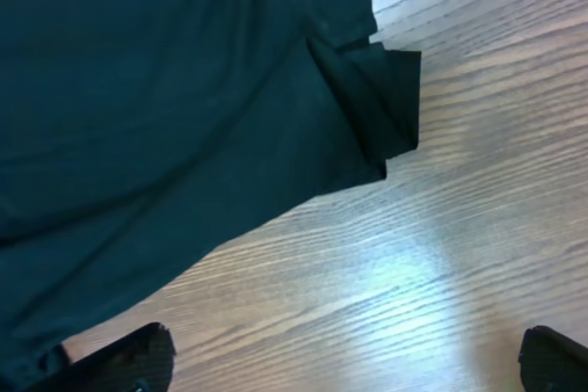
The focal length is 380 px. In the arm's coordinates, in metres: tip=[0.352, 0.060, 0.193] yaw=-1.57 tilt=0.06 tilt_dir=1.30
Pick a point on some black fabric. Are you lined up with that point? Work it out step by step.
Black fabric: at (180, 114)
Going straight down, the gripper lands at: (363, 145)
Offset right in the image ~ -0.138 m
Offset up in the image ~ 0.020 m
Image right, in the arm's axes = (cos(yaw), sin(yaw)) = (cos(-1.57), sin(-1.57)) = (0.001, -1.000)
Image up, in the arm's axes = (-sin(yaw), cos(yaw)) = (1.000, 0.001)
Move = offset right * image right + offset up * image up = -0.138 * (0.001, -1.000) + 0.020 * (1.000, 0.001) = (0.020, 0.138) m
Goal = tip + move = (0.352, 0.060) + (0.020, 0.138) = (0.372, 0.198) m
Distance to move = sqrt(0.020**2 + 0.138**2) = 0.139 m
Lined up (within 0.02 m)? 0.139 >= 0.02, so no
